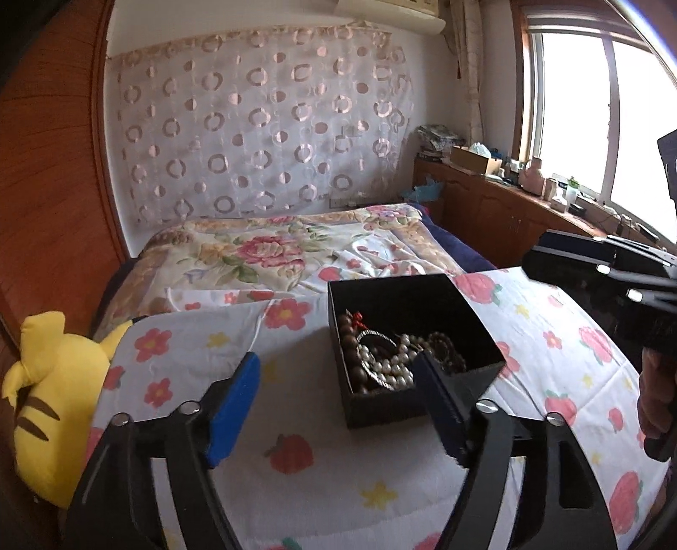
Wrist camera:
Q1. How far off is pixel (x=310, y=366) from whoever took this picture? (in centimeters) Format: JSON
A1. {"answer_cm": 23.6}

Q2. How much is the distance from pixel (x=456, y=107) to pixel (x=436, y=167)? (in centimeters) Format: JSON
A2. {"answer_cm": 68.3}

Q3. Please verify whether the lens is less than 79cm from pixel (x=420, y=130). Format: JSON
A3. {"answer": false}

